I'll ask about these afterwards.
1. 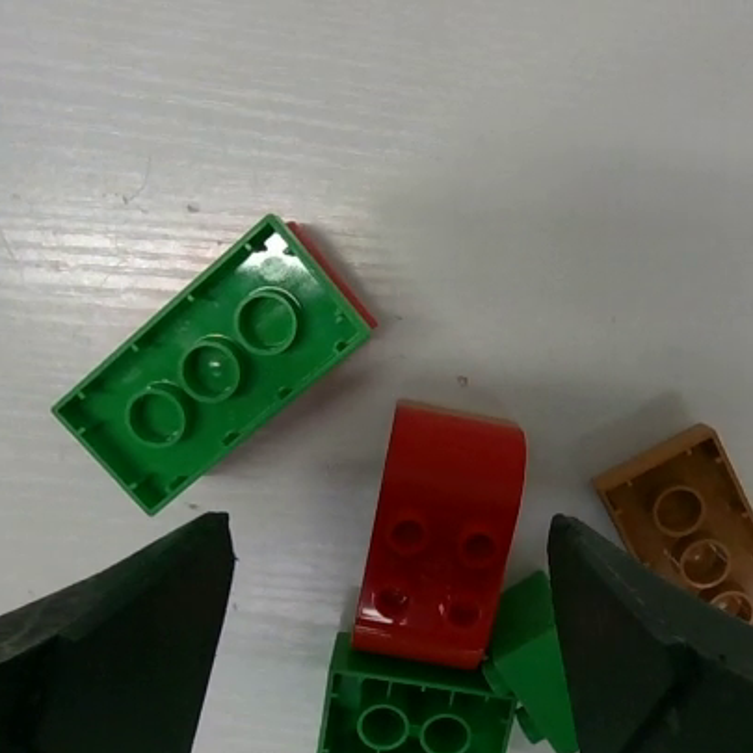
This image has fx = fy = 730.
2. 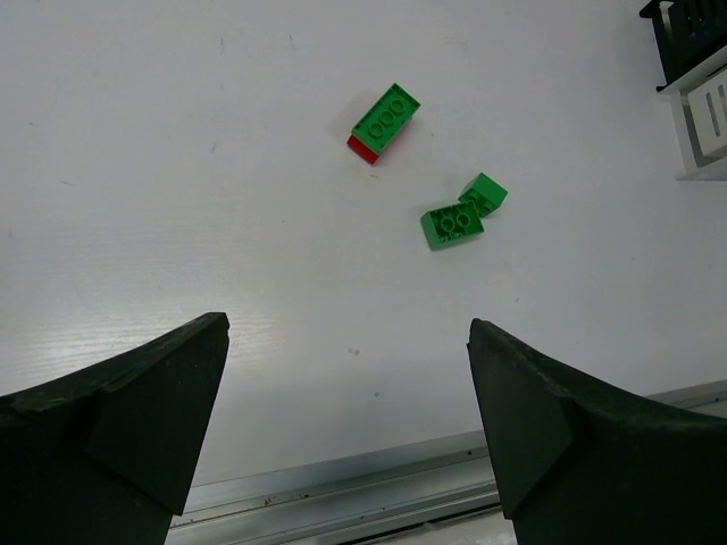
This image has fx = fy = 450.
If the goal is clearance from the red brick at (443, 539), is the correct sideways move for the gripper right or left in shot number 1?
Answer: left
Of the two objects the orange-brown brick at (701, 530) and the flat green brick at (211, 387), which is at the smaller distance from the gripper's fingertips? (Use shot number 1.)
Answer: the flat green brick
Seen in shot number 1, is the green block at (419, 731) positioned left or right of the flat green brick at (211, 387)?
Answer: right
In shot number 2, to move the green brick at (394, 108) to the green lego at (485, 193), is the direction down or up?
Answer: down
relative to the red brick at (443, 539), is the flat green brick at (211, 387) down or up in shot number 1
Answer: up
